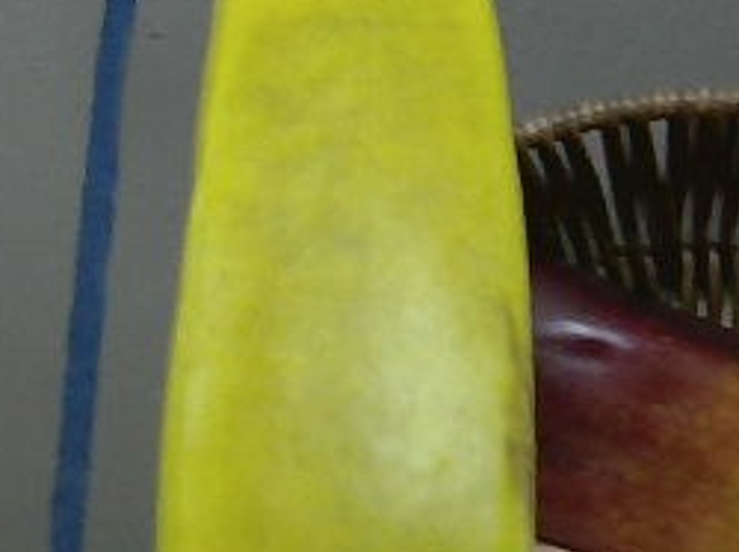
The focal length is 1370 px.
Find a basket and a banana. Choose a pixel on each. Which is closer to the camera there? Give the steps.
Basket: at (719, 202), depth ≈ 32.0 cm
Banana: at (347, 459), depth ≈ 12.3 cm
Compare the depths: 12.3 < 32.0
Closer: banana
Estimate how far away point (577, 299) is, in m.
0.30
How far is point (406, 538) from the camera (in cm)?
12.2
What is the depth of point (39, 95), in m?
0.39
